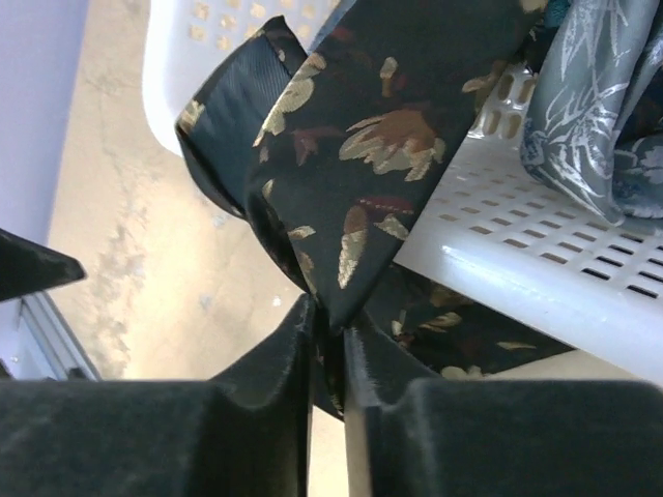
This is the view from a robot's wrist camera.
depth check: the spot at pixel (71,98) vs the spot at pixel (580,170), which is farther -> The spot at pixel (71,98).
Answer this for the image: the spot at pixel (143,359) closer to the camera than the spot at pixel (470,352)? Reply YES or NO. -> NO.
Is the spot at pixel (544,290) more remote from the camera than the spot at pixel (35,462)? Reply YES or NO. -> YES.
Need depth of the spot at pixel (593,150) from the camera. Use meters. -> 0.131m.
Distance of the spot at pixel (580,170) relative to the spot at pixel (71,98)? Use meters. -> 0.594m.
